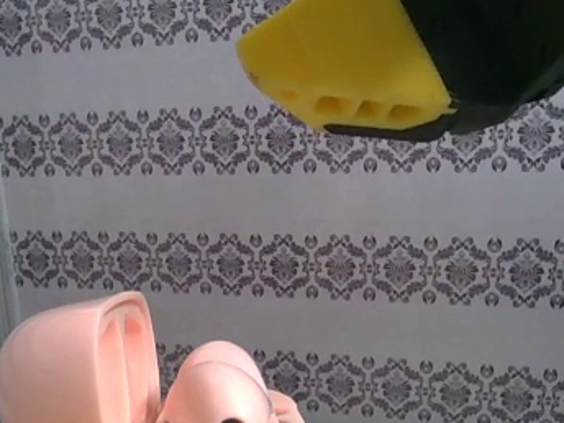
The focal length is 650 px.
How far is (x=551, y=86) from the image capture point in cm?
19.9

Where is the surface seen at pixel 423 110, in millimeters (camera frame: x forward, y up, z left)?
(199, 29, -42)

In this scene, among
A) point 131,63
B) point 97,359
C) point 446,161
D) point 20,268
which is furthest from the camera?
point 20,268

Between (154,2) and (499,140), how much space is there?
36.5 centimetres

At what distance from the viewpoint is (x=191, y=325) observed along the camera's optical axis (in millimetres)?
723

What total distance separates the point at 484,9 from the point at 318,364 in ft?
1.785

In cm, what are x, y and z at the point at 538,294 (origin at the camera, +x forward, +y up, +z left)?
(64.4, -8.1, -24.8)

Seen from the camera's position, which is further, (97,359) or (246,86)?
(246,86)

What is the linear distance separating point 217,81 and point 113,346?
0.615 metres

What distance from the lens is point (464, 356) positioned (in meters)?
0.668

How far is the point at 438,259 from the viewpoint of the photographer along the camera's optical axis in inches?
25.85

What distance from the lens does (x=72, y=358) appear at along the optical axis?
0.218 feet

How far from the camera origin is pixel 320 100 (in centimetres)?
19.7

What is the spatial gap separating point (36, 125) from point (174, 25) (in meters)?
0.197

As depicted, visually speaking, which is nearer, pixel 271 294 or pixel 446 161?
pixel 446 161

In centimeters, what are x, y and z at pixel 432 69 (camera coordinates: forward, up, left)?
(19.9, 4.1, -4.4)

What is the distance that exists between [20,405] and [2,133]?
72.9 centimetres

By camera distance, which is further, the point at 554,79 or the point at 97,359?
the point at 554,79

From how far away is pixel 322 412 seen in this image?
2.328 feet

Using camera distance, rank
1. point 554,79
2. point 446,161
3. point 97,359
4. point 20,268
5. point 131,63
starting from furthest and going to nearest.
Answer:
point 20,268 > point 131,63 > point 446,161 > point 554,79 > point 97,359

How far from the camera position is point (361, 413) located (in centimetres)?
70.1

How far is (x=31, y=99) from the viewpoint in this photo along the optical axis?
28.01 inches

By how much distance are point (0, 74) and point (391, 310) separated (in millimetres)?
502
